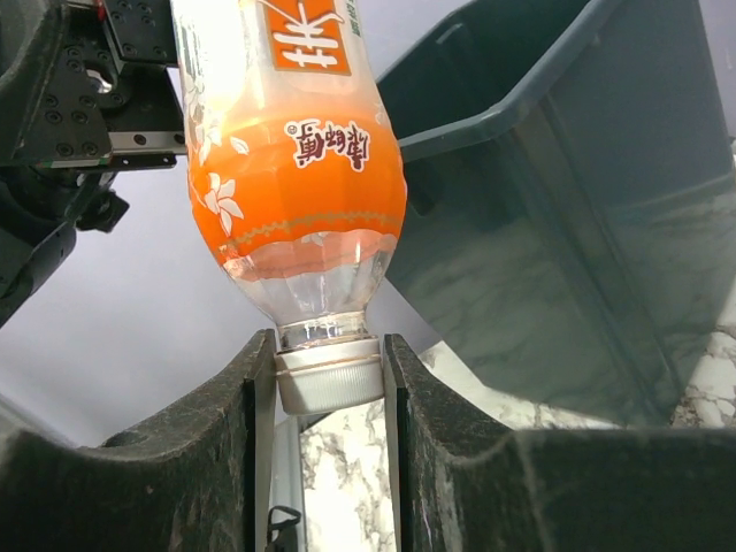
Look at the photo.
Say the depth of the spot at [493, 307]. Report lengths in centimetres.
Approx. 42.5cm

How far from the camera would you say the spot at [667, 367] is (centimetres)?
Approx. 41.7cm

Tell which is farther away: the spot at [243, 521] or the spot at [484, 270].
The spot at [484, 270]

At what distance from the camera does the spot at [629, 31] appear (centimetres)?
Approx. 31.3cm

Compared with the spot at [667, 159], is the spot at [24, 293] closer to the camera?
Yes

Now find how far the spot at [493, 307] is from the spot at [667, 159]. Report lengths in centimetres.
Approx. 17.0cm

